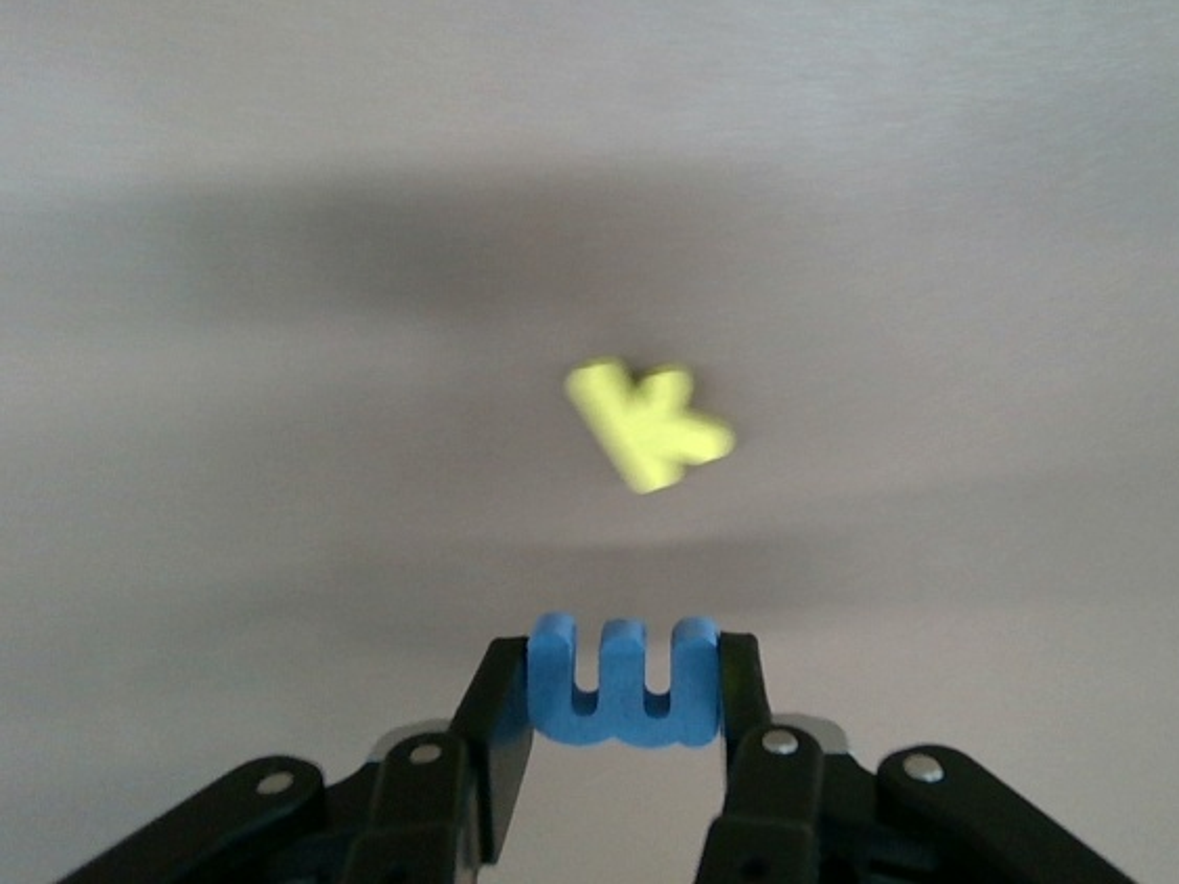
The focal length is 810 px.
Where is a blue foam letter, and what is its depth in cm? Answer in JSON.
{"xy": [625, 686], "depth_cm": 14.6}
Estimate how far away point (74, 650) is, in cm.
20.5
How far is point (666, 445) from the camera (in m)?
0.183
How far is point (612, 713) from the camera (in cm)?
14.4
